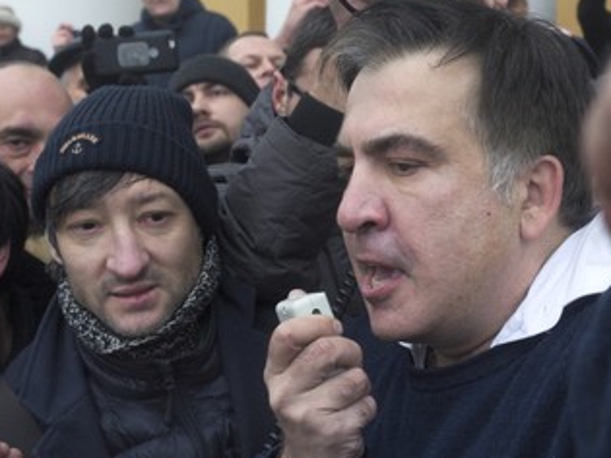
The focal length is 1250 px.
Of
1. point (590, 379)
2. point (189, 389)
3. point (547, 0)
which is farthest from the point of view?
point (547, 0)

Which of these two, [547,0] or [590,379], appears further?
[547,0]

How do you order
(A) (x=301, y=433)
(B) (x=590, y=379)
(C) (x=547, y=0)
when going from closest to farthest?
(B) (x=590, y=379) < (A) (x=301, y=433) < (C) (x=547, y=0)

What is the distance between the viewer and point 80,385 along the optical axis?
2.21 metres

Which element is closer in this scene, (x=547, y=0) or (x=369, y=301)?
(x=369, y=301)

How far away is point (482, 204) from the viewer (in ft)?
5.32

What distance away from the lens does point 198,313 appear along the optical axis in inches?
89.3

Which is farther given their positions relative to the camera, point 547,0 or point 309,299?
point 547,0

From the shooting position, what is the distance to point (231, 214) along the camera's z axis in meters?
2.58

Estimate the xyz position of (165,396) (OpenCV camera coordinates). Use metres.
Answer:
(-0.24, 0.29, 2.22)

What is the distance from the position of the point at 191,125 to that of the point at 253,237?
255 mm

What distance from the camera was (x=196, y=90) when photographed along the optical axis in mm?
3872

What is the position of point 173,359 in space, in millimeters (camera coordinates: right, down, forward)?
(-225, 226, 2232)

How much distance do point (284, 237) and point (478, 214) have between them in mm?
946

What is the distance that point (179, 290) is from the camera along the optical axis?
226cm

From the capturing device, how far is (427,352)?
172 centimetres

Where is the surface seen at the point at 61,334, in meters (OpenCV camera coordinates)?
(-0.43, 0.19, 2.32)

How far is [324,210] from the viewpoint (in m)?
2.54

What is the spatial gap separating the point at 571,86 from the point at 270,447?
2.10 feet

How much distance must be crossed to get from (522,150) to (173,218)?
85 cm

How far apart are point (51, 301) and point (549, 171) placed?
1.18 m

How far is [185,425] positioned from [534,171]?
0.84 meters

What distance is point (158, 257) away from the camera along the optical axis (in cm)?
227
